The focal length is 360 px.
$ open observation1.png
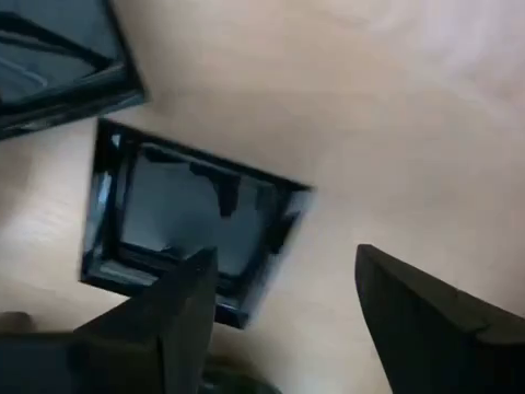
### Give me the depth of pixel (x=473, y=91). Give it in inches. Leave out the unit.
3.9

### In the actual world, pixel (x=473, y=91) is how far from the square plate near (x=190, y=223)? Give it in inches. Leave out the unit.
3.8

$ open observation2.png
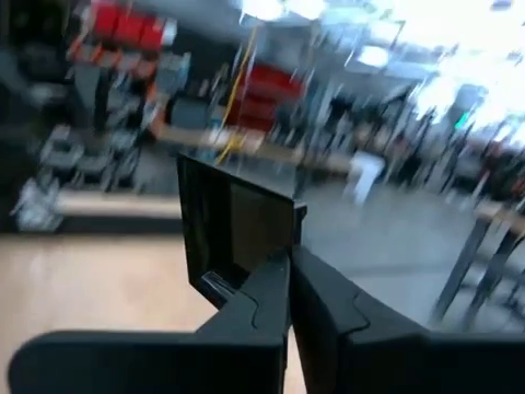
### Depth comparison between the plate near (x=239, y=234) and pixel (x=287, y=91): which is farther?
pixel (x=287, y=91)

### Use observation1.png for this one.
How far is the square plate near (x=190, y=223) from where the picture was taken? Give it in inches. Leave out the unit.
4.8

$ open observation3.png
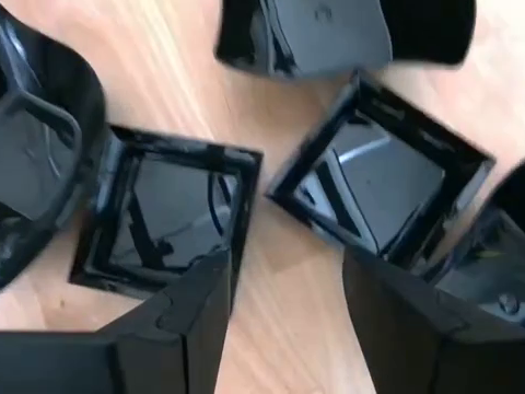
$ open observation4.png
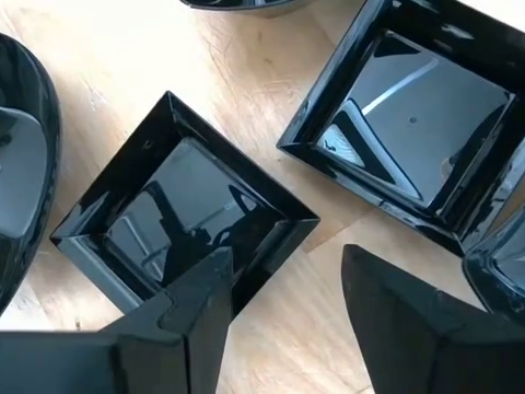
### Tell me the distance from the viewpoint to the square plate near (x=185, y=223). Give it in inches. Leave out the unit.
4.8

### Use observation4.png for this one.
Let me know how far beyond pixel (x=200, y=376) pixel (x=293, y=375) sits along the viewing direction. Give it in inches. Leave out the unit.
1.9

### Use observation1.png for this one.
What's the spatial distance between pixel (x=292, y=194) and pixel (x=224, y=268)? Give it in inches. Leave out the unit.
1.5

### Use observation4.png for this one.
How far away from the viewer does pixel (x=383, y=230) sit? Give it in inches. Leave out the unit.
4.6

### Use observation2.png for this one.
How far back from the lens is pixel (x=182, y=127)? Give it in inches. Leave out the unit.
85.3

